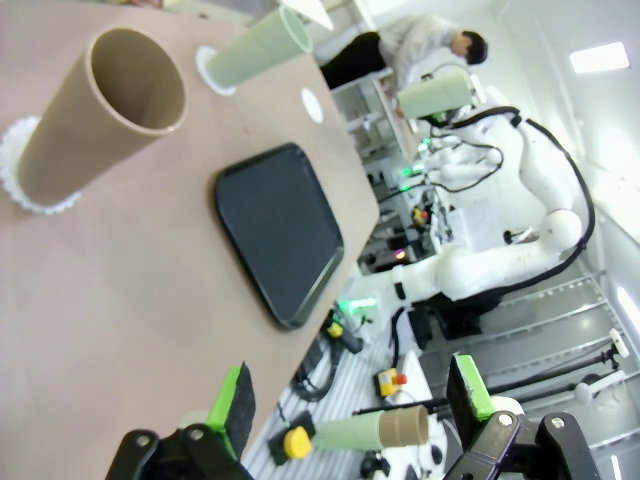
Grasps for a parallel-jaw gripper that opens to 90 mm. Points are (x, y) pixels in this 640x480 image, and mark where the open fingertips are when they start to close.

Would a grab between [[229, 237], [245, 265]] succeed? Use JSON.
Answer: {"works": false, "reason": "too_narrow"}

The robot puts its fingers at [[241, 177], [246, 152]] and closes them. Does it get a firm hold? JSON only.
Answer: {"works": false, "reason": "slips"}

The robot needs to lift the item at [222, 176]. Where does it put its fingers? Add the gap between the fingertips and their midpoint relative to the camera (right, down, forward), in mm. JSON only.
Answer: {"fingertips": [[228, 258], [245, 245]], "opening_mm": 44, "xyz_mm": [-110, 7, 486]}

